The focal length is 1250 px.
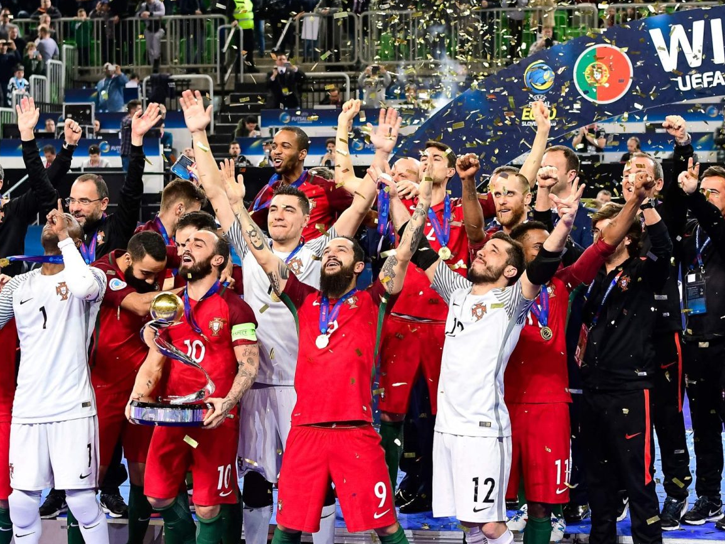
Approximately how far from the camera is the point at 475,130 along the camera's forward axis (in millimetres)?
8195

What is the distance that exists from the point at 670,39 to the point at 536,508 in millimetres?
3215

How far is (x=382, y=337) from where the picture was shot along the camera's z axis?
727 cm

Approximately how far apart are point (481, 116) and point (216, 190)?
2.22 metres

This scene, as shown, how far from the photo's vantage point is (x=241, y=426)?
22.9ft

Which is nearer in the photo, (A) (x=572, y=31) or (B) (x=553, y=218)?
(B) (x=553, y=218)

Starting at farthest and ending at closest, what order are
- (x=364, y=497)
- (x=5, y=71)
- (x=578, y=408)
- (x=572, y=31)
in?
(x=5, y=71) → (x=572, y=31) → (x=578, y=408) → (x=364, y=497)

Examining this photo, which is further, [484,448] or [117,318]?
[117,318]

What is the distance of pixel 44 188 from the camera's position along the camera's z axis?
762 cm

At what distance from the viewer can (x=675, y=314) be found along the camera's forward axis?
7.14m

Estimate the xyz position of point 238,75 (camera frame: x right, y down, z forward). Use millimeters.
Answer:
(-2172, -3444, 22111)

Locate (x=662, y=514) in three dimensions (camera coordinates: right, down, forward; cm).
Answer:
(180, 146, 739)

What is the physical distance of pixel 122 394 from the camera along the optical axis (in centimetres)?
742

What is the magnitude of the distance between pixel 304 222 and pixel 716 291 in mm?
2472

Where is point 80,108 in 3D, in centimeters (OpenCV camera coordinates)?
(-487, -280, 2172)

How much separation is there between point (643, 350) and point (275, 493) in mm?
2638

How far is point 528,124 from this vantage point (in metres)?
8.17

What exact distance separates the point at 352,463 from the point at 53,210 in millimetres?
2270

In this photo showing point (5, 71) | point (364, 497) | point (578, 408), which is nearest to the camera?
point (364, 497)

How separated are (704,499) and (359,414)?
98.1 inches

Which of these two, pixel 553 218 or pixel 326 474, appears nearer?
pixel 326 474

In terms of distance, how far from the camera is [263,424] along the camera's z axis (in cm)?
692

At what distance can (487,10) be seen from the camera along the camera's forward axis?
57.4ft
